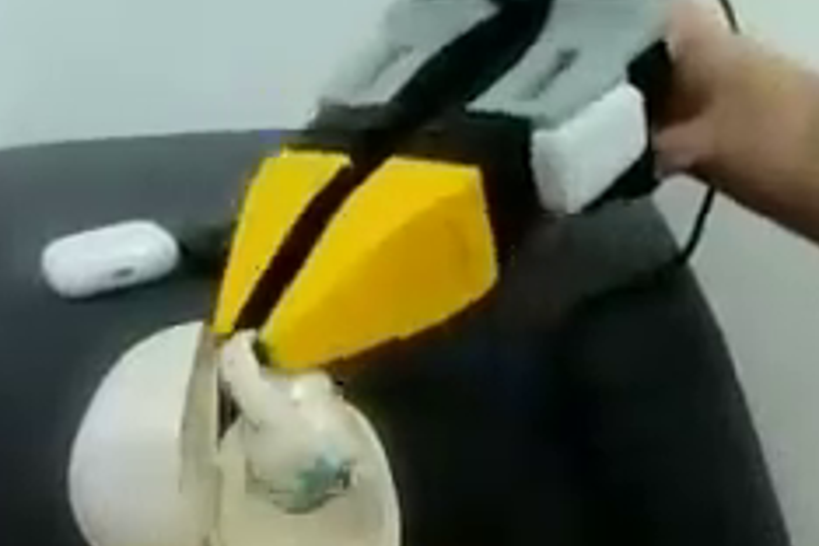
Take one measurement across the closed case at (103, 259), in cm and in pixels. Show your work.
Physical size ≈ 6.0 cm
Edges: (44, 273), (180, 243)
Size in the image = √((180 - 44)² + (273 - 243)²) = 139 px
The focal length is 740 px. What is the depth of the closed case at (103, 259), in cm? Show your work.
Distance from the camera = focal length × physical size / size in the image = 740 × 6.0 / 139 = 31.9 cm
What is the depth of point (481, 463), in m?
0.168
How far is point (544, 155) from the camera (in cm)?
14.2
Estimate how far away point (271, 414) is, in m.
0.107
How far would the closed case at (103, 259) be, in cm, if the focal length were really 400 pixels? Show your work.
Distance from the camera = focal length × physical size / size in the image = 400 × 6.0 / 139 = 17.3 cm
